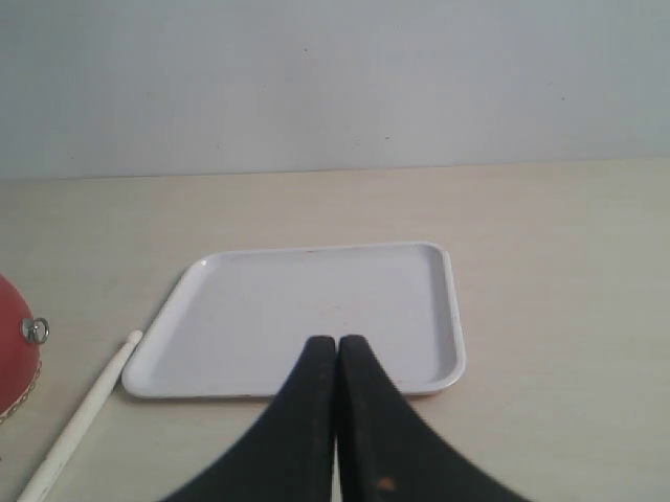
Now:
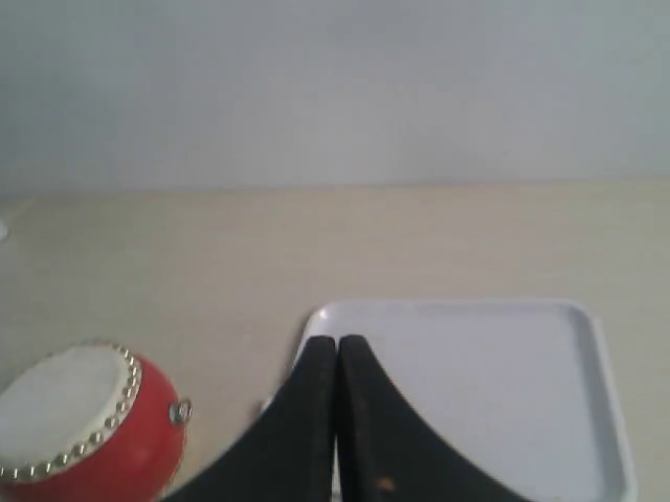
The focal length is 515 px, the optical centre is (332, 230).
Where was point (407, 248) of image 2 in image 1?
[291, 216]
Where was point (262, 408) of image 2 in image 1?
[129, 341]
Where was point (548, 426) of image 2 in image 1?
[397, 328]
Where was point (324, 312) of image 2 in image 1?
[204, 261]
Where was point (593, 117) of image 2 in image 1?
[451, 106]
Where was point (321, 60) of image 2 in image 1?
[216, 43]
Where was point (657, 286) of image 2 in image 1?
[499, 231]
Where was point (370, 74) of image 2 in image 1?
[261, 60]
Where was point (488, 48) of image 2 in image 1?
[363, 39]
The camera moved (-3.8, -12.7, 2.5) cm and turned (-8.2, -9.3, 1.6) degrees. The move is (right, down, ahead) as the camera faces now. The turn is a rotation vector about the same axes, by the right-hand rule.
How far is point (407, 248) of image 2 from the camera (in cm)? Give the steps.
In image 1: (291, 216)
Lens distortion: small
Corrected for the turn = (291, 216) rotated by (8.2, 9.3, -1.6) degrees = (373, 141)
Disparity in y = 141 - 248 = -107 px
Pixels from centre = 141 - 230 = -89 px
Depth = (focal length * move down - pixels from centre * move ahead) / disparity = (515 * (-12.7) - (-89) * 2.5) / (-107) = (-6540.5 - (-222.5)) / (-107) = -6318 / (-107) = 59.0 cm
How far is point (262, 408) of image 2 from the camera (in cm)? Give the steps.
In image 1: (129, 341)
Lens distortion: small
Corrected for the turn = (129, 341) rotated by (8.2, 9.3, -1.6) degrees = (226, 266)
Disparity in y = 266 - 408 = -142 px
Pixels from centre = 266 - 230 = 36 px
Depth = (focal length * move down - pixels from centre * move ahead) / disparity = (515 * (-12.7) - 36 * 2.5) / (-142) = (-6540.5 - 90) / (-142) = -6630.5 / (-142) = 46.7 cm
